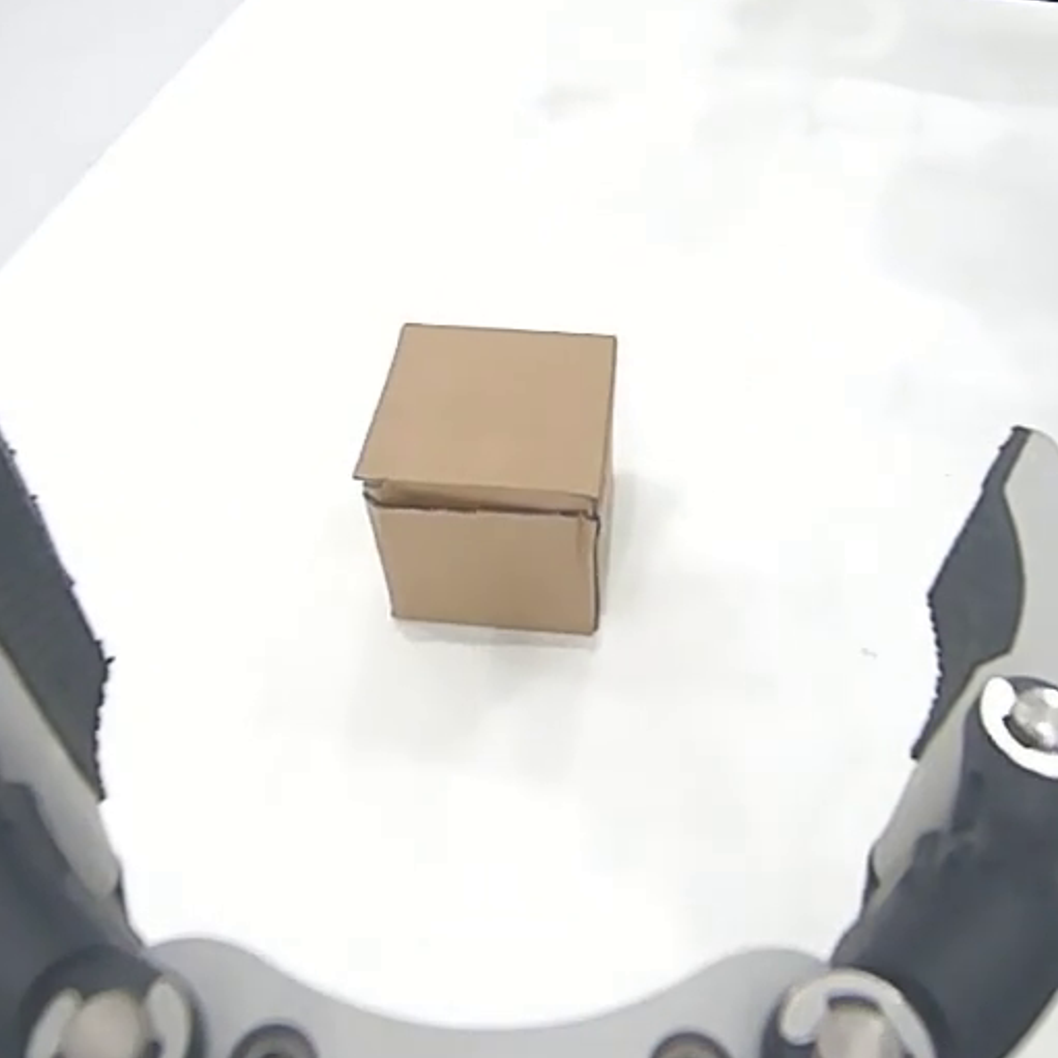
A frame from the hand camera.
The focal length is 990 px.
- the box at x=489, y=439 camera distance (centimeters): 33.3
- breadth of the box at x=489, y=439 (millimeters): 83
